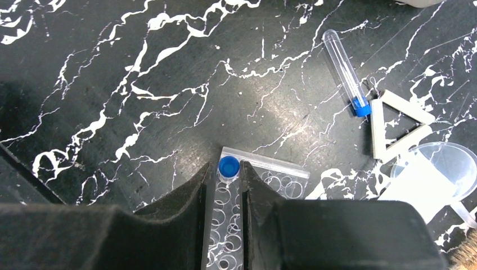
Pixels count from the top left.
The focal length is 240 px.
<question>right of the claw: the white triangle seen at (383, 154)?
Options: No | Yes</question>
<answer>Yes</answer>
<question>What's the along-axis gap between the gripper tips and the white triangle seen at (383, 154)?
Options: 23mm | 47mm | 94mm</question>
<answer>47mm</answer>
<question>Where is the blue cap seen at (229, 165) left-right relative to the gripper fingers, and how far (millimeters)?</question>
<answer>right 2mm</answer>
